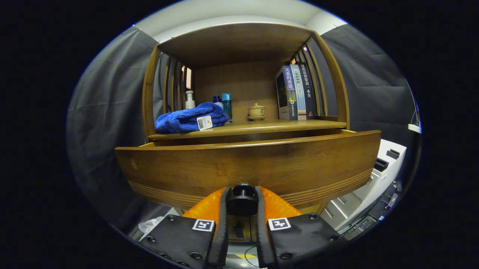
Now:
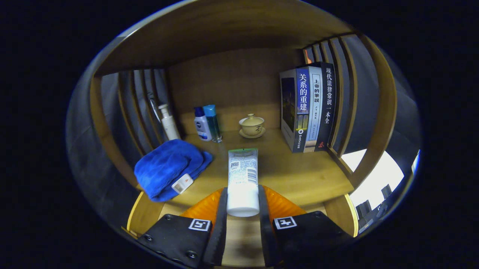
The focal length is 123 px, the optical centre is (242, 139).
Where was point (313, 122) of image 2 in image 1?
[299, 96]
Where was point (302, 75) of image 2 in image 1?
[286, 68]
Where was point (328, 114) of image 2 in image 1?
[308, 91]
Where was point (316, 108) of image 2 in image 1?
[299, 87]
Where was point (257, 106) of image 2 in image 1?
[260, 101]
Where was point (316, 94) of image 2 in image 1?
[297, 78]
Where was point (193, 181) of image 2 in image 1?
[212, 126]
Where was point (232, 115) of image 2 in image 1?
[241, 107]
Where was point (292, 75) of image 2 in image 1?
[281, 71]
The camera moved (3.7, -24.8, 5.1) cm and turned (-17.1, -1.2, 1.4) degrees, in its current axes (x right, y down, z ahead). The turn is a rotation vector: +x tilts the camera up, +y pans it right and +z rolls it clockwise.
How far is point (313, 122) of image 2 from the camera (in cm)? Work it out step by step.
In image 1: (299, 96)
Lens distortion: too large to triangulate
Depth ≈ 26.5 cm
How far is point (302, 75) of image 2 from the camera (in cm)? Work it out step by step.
In image 1: (286, 68)
Lens distortion: too large to triangulate
Depth ≈ 20.9 cm
